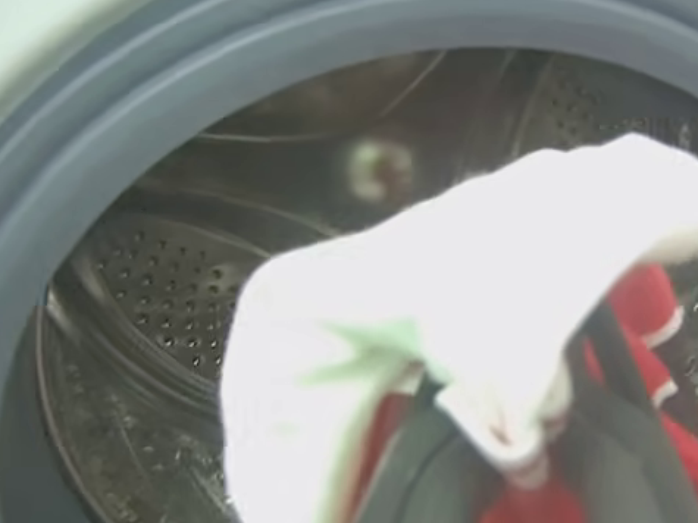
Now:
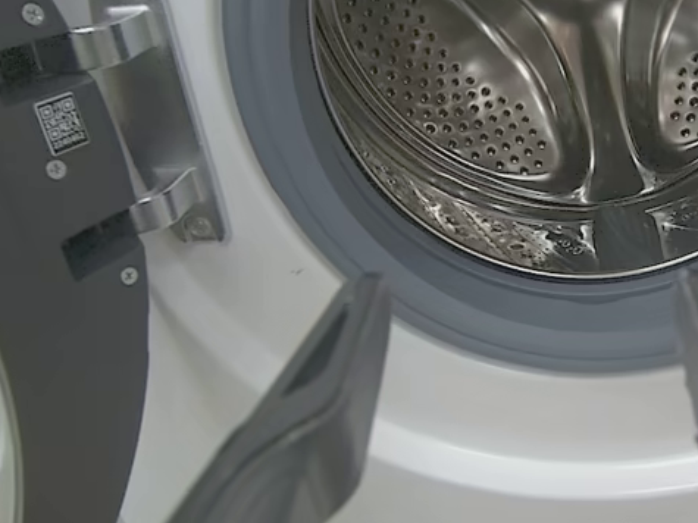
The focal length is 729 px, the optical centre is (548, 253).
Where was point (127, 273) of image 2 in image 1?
out of view
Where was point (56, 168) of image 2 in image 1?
out of view
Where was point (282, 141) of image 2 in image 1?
out of view
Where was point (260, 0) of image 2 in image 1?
out of view
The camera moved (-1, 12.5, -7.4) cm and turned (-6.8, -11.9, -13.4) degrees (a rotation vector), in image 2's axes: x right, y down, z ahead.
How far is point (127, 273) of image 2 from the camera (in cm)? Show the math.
Match in image 1: out of view, so can't triangulate
Depth by eye ≈ 31.3 cm
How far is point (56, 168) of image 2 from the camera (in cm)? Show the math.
Match in image 1: out of view, so can't triangulate
Depth by eye ≈ 27.6 cm
